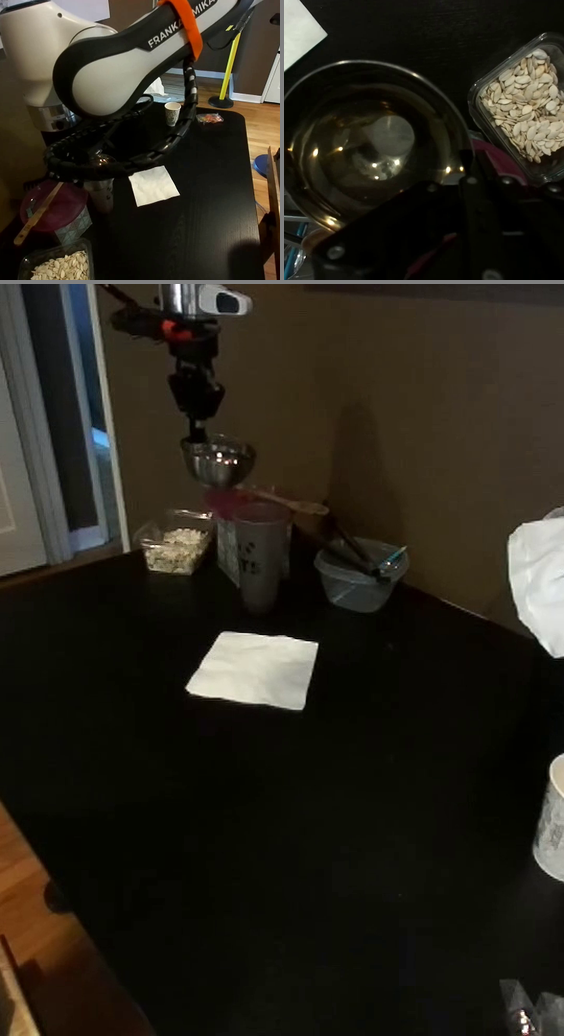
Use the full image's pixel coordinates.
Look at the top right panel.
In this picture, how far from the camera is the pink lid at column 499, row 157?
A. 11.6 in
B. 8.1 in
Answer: A
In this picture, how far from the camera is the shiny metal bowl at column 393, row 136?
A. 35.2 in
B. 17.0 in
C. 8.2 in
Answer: C
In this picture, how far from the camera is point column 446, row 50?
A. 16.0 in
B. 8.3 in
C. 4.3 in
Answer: A
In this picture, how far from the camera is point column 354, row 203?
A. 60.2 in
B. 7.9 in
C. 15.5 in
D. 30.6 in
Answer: B
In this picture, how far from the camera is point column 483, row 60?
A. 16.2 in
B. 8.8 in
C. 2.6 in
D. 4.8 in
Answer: A
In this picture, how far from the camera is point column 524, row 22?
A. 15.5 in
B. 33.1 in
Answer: A
